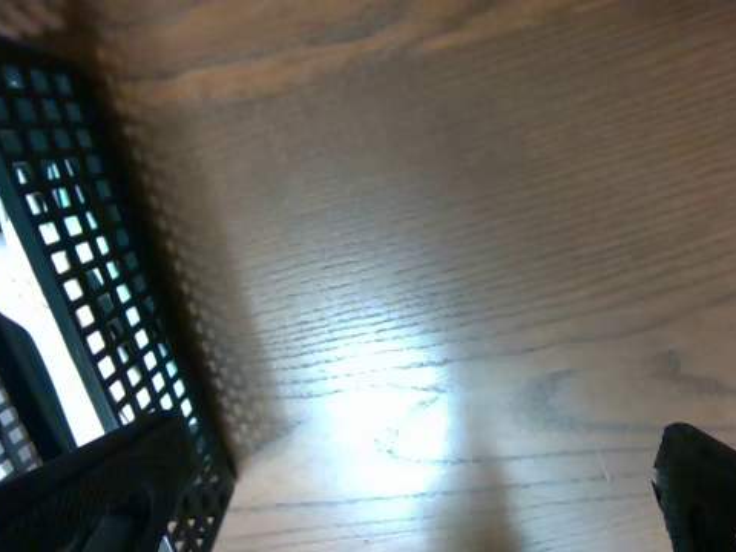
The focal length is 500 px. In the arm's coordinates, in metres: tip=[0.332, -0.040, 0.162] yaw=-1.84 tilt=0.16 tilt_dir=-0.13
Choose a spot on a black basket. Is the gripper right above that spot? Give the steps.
Black basket: at (22, 143)
Spot straight below the gripper: (428, 252)
Error right in the picture ≈ -0.156 m
Error up in the picture ≈ 0.058 m
Picture right, in the arm's axes = (cos(yaw), sin(yaw)) = (cos(-1.84), sin(-1.84)) = (-0.266, -0.964)
Picture up, in the arm's axes = (-sin(yaw), cos(yaw)) = (0.964, -0.266)
Move = error right · picture right + error up · picture up = -0.156 · (-0.266, -0.964) + 0.058 · (0.964, -0.266) = (0.097, 0.135) m
Goal = tip + move = (0.332, -0.040) + (0.097, 0.135) = (0.429, 0.095) m
Distance to move = √(0.097² + 0.135²) = 0.166 m
Lined up (within 0.02 m)? 0.166 ≥ 0.02, so no
